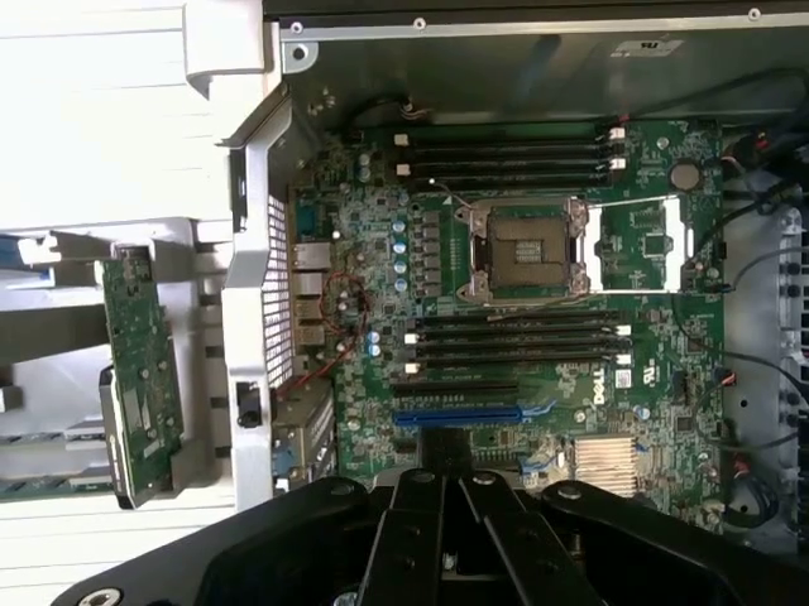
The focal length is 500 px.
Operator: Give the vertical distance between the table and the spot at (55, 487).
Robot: 0.027 metres
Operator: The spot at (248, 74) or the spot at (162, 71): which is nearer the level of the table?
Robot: the spot at (162, 71)
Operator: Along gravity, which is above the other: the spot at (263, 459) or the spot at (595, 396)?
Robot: the spot at (263, 459)
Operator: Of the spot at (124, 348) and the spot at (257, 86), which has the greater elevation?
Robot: the spot at (257, 86)
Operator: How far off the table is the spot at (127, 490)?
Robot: 0.077 metres
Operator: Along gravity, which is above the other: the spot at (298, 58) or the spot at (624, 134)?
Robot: the spot at (298, 58)
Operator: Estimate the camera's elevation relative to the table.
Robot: 0.372 metres
